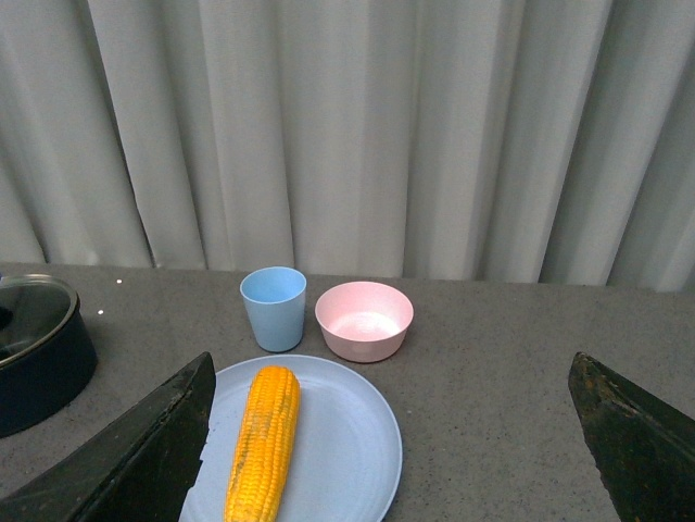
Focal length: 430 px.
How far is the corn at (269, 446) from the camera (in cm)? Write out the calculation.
True size: about 4.7 cm
Edge pixels: (238, 441), (291, 451)
Apparent size = sqrt((291 - 238)^2 + (451 - 441)^2) = 54 px
Depth = focal length * true size / apparent size = 430 * 4.7 / 54 = 37.4 cm
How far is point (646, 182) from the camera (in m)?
0.605
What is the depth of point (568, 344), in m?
0.548
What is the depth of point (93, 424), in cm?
44.2
